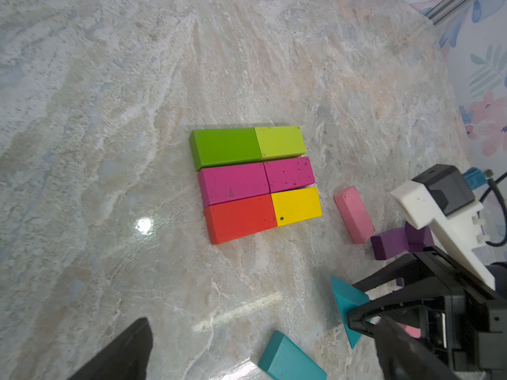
Input: the depth at the teal block at column 285, row 362? Round it. Tell me briefly.
Output: The depth is 19cm.
Input: What would a ruler say the rectangle at column 240, row 218 is, lengthwise? Round it. Tell me briefly.
Output: It's 6cm long.
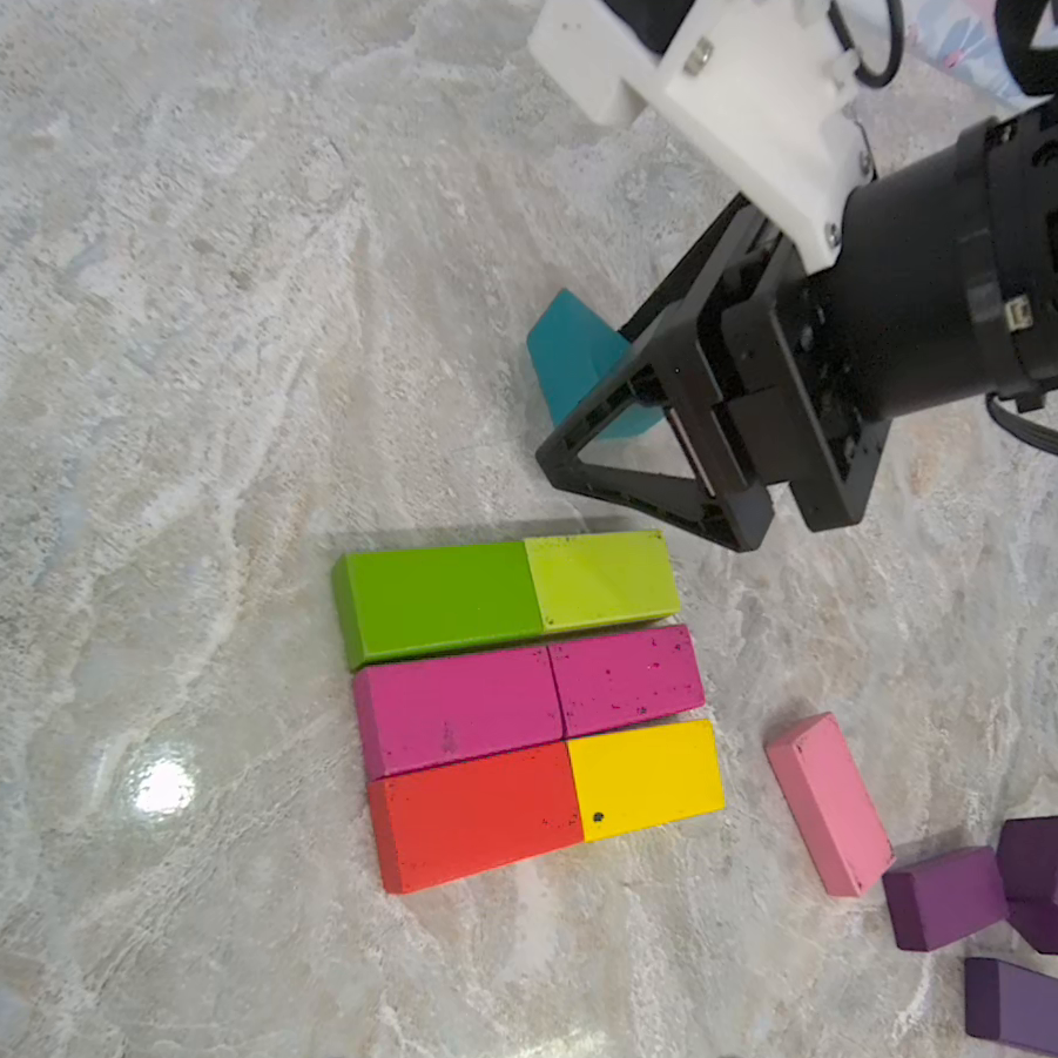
Input: the depth at the rectangle at column 627, row 678? Round it. Tell me briefly.
Output: The depth is 26cm.
